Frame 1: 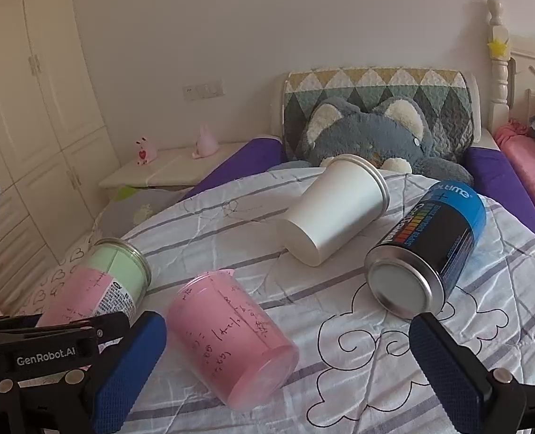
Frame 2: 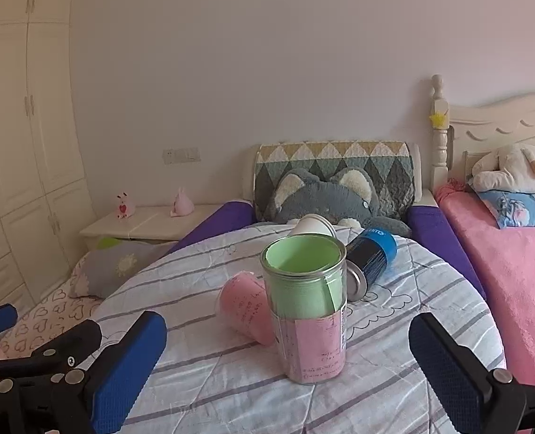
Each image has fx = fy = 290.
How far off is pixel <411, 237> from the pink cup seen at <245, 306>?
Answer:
72.9 cm.
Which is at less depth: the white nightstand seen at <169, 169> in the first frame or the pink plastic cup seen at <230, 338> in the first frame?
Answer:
The pink plastic cup.
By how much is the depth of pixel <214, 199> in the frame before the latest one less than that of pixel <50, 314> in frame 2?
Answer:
65.0 cm.
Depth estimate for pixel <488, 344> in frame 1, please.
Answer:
14.0 cm.
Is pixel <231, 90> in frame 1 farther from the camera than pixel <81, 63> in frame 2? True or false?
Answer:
False.
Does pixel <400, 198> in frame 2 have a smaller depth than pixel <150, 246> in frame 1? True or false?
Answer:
False.
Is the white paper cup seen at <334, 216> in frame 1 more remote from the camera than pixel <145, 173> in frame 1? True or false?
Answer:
False.
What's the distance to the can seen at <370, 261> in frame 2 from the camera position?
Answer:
34.3 cm.
